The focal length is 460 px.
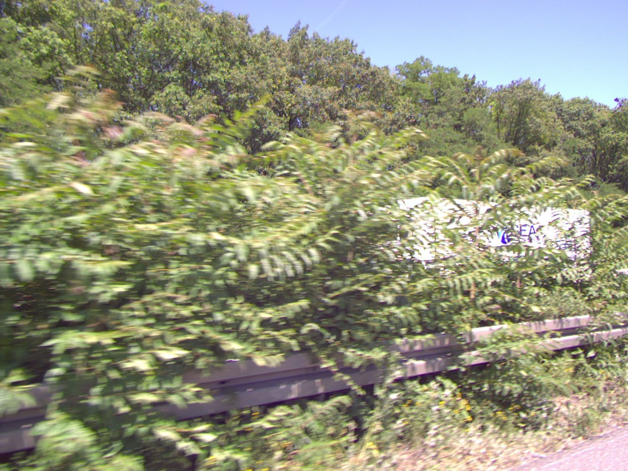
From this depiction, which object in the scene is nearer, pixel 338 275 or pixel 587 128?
pixel 338 275

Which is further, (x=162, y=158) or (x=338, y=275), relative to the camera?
(x=338, y=275)

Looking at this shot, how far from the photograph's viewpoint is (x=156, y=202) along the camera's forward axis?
8.43 feet

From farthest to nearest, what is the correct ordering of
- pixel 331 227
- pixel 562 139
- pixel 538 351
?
1. pixel 562 139
2. pixel 538 351
3. pixel 331 227

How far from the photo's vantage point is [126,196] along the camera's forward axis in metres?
2.41

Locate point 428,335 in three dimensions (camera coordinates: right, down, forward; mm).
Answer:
(809, 690, 3340)

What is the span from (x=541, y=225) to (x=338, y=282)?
2384 mm

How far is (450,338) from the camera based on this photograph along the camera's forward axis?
3.79 meters

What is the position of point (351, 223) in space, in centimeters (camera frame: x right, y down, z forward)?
(25, -8, 312)

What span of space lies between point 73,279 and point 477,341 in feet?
10.2

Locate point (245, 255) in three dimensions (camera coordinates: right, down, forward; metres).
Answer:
(-0.39, 0.11, 2.57)

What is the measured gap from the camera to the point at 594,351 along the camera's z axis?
530cm

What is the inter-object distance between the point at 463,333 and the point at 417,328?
56 centimetres

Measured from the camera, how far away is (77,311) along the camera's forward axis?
2.49 metres

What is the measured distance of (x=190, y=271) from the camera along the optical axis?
8.06 feet

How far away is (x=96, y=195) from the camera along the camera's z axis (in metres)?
2.38

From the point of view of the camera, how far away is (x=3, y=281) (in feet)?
6.42

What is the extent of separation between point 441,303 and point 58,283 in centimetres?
294

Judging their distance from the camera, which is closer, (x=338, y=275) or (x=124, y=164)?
(x=124, y=164)

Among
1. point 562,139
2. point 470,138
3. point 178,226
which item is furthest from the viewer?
point 562,139

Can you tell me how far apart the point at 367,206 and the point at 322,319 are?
773mm

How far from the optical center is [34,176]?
7.18ft

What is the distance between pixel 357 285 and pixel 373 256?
343 millimetres
